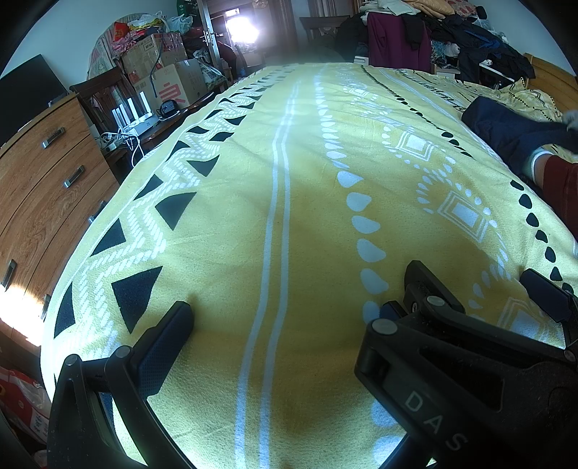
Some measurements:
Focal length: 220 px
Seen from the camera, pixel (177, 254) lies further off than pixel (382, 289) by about 2.3 cm.
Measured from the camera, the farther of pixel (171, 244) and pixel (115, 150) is pixel (115, 150).
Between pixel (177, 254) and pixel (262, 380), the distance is 8.3 cm.
